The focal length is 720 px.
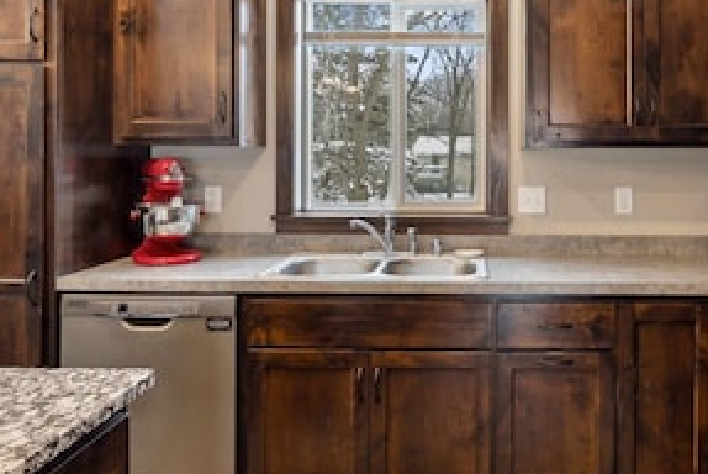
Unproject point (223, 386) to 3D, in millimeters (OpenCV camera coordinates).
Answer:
(-428, 506, 2687)

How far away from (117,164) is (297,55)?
87 centimetres

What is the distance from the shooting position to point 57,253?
2.73m

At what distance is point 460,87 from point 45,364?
76.1 inches

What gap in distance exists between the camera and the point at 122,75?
2991 millimetres

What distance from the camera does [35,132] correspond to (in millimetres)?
2660

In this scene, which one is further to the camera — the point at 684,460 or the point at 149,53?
the point at 149,53

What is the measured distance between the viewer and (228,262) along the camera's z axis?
310 centimetres

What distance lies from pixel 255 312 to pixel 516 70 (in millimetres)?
1504

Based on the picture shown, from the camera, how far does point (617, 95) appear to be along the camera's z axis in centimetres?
264

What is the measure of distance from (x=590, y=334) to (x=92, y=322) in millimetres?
1738

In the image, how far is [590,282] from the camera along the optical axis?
2435 millimetres

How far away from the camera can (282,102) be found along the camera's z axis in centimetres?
325

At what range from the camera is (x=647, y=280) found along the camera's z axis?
7.94 feet

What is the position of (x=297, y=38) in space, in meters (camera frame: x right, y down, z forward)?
(-0.24, -0.90, 3.24)

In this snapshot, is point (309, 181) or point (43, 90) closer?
point (43, 90)

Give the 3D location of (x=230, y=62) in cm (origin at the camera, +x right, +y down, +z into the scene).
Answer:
(-47, -70, 293)

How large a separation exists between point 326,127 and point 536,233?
3.54 ft

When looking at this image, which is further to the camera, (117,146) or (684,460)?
(117,146)

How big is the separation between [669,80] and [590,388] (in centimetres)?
121

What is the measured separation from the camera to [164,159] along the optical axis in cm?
325
